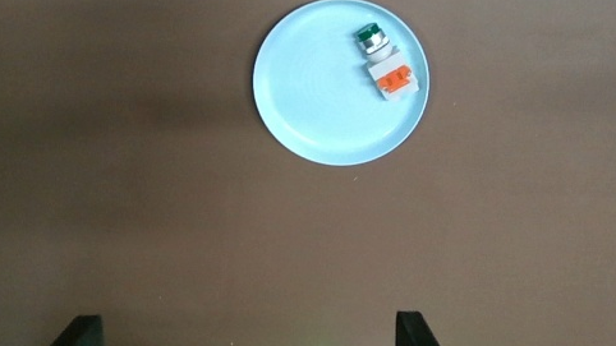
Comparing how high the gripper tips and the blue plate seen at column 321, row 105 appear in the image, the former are lower.
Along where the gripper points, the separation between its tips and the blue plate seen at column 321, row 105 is 0.387 metres.
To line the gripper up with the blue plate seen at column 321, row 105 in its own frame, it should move 0.050 metres right and 0.064 metres up.
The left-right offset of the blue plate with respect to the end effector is 0.050 metres right.
